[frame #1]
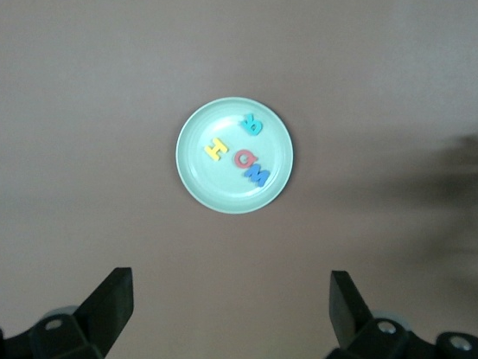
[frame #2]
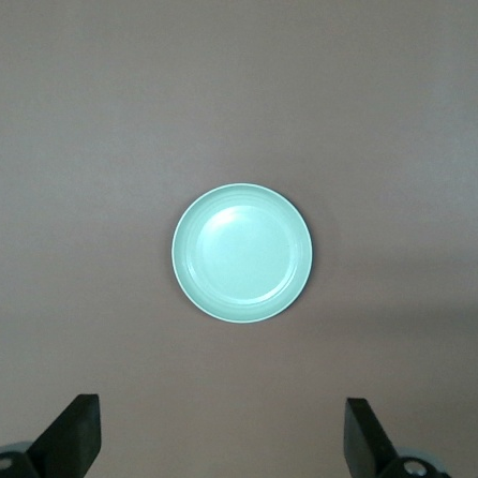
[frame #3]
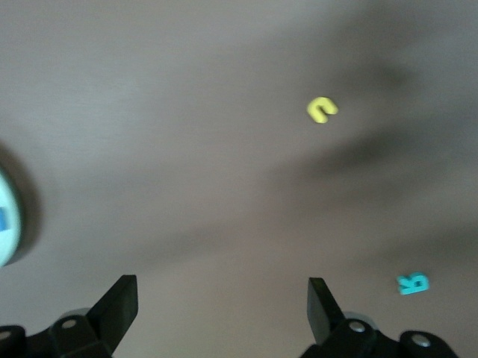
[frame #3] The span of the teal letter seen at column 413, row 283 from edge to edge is one inch.
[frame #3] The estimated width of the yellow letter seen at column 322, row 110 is one inch.
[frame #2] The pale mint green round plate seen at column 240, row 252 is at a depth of twenty-four inches.
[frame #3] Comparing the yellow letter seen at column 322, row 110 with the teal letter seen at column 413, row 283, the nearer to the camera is the yellow letter.
